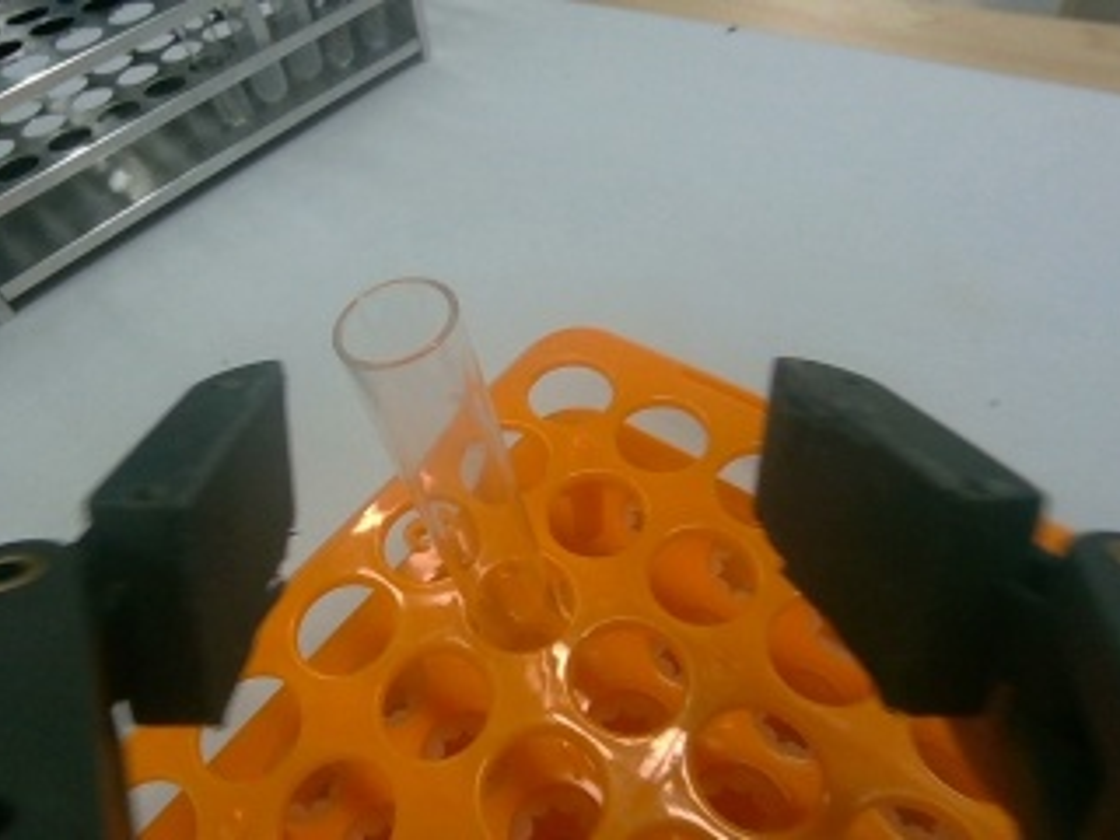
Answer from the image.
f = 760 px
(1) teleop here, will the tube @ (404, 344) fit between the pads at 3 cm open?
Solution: yes
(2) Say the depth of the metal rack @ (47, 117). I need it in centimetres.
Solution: 29.3 cm
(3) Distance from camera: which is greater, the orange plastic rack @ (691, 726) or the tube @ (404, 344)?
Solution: the orange plastic rack
